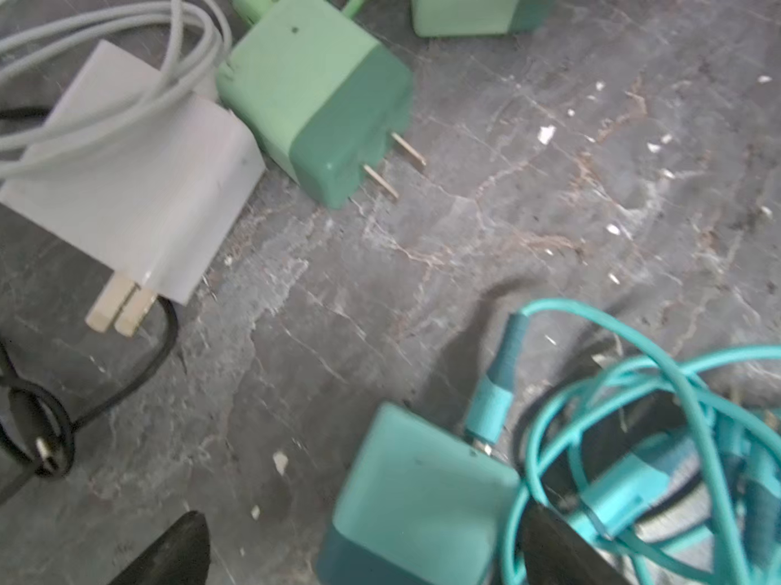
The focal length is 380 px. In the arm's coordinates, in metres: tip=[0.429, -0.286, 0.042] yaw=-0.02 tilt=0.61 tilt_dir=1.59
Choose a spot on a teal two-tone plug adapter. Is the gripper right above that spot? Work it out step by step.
Teal two-tone plug adapter: at (411, 522)
Spot straight below the gripper: (365, 531)
Gap right in the picture: about 0.013 m
Gap up in the picture: about 0.001 m
Picture right, in the arm's axes = (cos(yaw), sin(yaw)) = (cos(-0.02), sin(-0.02)) = (1.000, -0.020)
Picture up, in the arm's axes = (-sin(yaw), cos(yaw)) = (0.020, 1.000)
Move = gap right * picture right + gap up * picture up = 0.013 * (1.000, -0.020) + 0.001 * (0.020, 1.000) = (0.013, 0.001) m
Target = tip + move = (0.429, -0.286) + (0.013, 0.001) = (0.442, -0.285) m
Distance to move = sqrt(0.013^2 + 0.001^2) = 0.013 m
Lined up (within 0.02 m)? 0.013 < 0.02, so yes
